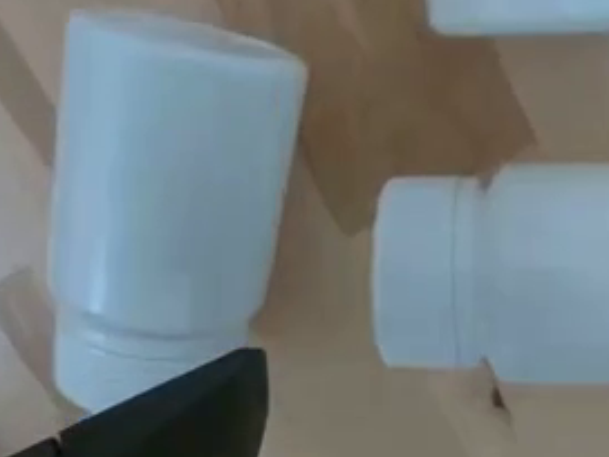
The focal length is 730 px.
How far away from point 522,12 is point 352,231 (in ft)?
0.222

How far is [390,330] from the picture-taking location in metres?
0.123

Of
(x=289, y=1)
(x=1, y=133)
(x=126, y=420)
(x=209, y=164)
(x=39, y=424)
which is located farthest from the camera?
(x=39, y=424)

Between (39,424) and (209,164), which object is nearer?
(209,164)

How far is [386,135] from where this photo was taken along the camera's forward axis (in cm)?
15.1

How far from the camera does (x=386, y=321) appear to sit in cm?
12.3

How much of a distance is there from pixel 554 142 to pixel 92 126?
0.277ft

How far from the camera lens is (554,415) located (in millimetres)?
156

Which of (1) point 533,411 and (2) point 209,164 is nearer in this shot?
(2) point 209,164

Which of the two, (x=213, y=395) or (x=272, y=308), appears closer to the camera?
(x=213, y=395)

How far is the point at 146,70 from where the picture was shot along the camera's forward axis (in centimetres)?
12.3

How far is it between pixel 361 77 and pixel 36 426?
0.120 m

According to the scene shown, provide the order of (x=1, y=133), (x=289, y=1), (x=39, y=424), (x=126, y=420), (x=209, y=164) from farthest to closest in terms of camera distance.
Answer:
(x=39, y=424)
(x=1, y=133)
(x=289, y=1)
(x=209, y=164)
(x=126, y=420)

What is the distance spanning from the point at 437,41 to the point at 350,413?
0.086 metres

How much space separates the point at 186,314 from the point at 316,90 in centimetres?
5.2

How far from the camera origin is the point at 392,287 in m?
0.121

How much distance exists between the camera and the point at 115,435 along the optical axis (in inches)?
3.19

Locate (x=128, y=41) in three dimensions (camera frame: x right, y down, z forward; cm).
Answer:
(-2.7, -2.9, 12.4)

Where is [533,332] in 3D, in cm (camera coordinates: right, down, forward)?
(3.8, 1.7, 11.6)

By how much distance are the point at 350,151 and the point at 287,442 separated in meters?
0.073

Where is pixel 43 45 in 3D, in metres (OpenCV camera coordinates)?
(-0.053, -0.038, 0.167)

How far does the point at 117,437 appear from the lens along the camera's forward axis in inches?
3.16

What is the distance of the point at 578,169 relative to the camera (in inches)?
4.78
